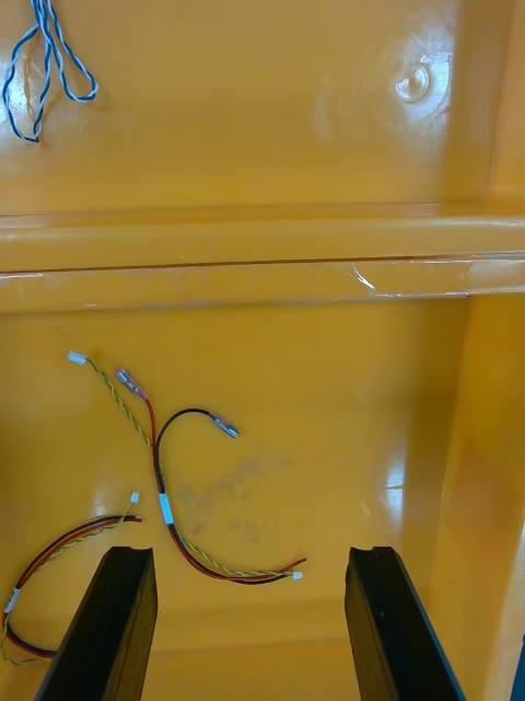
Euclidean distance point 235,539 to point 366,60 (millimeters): 281
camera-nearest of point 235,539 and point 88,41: point 88,41
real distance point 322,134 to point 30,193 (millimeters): 145
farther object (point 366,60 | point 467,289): point 366,60
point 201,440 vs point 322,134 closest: point 322,134
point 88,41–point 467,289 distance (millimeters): 196
